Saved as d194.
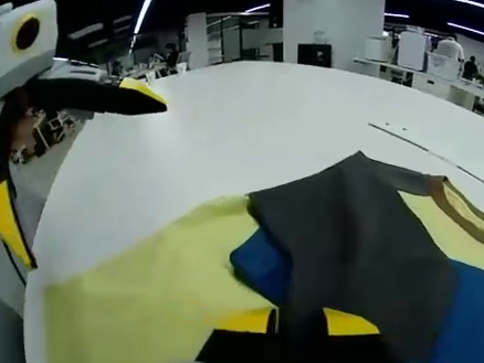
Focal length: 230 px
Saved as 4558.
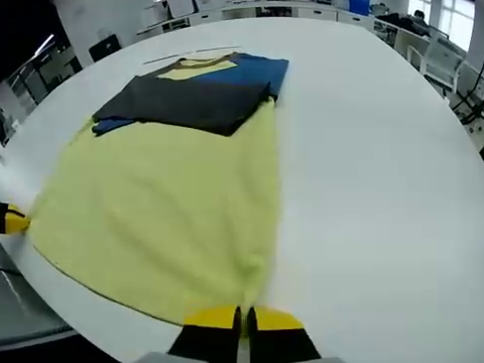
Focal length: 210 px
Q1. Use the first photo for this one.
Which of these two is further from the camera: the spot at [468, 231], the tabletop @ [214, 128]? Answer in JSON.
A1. {"estimate": "tabletop @ [214, 128]"}

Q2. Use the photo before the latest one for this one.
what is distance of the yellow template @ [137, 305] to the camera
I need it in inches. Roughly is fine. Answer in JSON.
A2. {"estimate_in": 6}

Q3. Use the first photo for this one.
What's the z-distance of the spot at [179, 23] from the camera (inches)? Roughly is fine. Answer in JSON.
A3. {"estimate_in": 202}

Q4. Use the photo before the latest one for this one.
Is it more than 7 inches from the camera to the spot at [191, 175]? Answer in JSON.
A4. {"estimate": true}

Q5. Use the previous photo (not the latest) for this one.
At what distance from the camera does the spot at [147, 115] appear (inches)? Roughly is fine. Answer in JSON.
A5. {"estimate_in": 23}

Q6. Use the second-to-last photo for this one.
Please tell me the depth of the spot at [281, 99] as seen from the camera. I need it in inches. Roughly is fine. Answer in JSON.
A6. {"estimate_in": 21}

